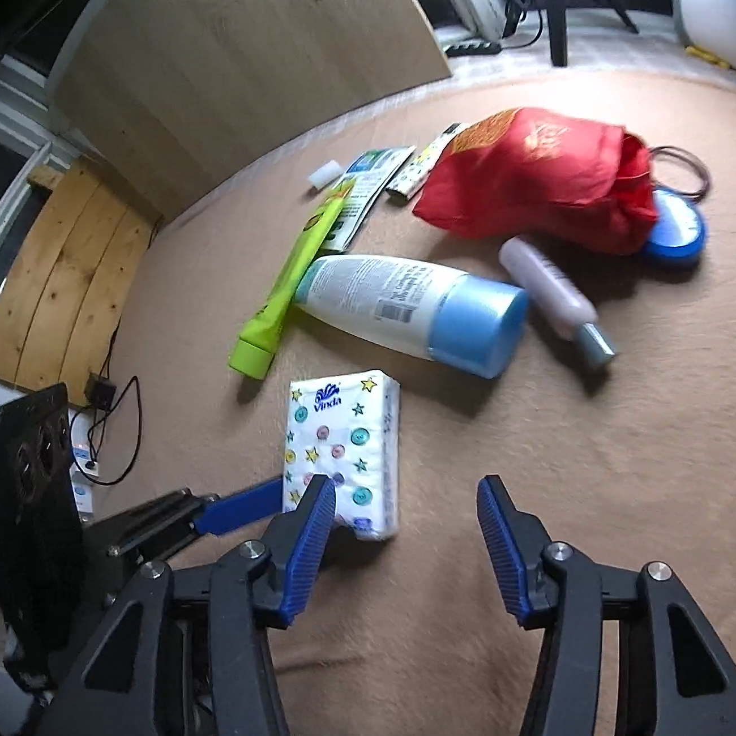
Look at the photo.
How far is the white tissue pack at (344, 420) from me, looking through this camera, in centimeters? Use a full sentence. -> Seen from the camera, the white tissue pack at (344, 420) lies at a depth of 15.1 cm.
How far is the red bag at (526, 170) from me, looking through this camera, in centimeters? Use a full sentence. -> Seen from the camera, the red bag at (526, 170) lies at a depth of 12.2 cm.
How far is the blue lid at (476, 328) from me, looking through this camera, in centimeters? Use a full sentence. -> Seen from the camera, the blue lid at (476, 328) lies at a depth of 13.3 cm.
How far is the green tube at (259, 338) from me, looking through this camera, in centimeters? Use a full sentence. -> Seen from the camera, the green tube at (259, 338) lies at a depth of 20.5 cm.
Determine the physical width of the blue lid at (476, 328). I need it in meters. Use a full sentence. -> The breadth of the blue lid at (476, 328) is about 0.037 m.
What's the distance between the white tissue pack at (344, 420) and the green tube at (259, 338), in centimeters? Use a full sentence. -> The white tissue pack at (344, 420) and the green tube at (259, 338) are 9.6 cm apart.
